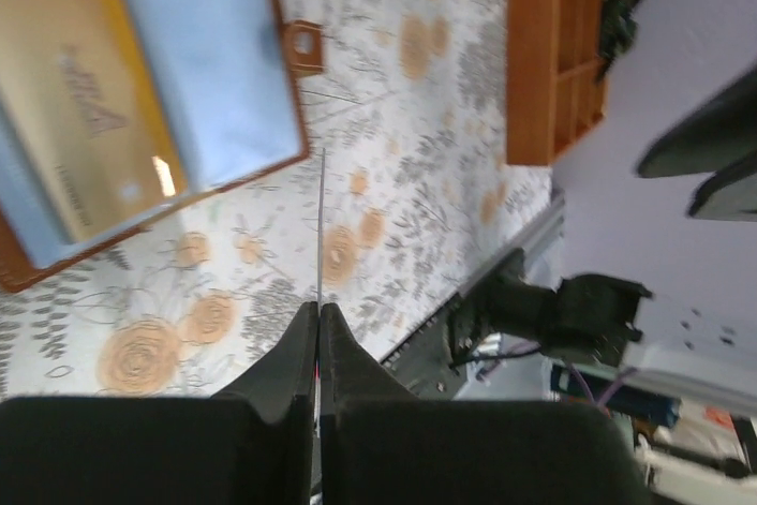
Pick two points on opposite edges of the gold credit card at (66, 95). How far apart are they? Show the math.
Real size ≈ 5.4 cm
Opposite edges: (12, 123), (142, 58)
Size in the image = √((142 - 12)² + (123 - 58)²) = 145 px
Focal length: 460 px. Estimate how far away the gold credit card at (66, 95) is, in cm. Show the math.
Distance = focal length · real size / size in the image = 460 · 5.4 / 145 = 17.1 cm
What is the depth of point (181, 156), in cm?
20.3
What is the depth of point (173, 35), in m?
0.188
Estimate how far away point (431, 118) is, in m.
0.386
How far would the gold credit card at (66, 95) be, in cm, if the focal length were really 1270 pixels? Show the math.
Distance = focal length · real size / size in the image = 1270 · 5.4 / 145 = 47.3 cm
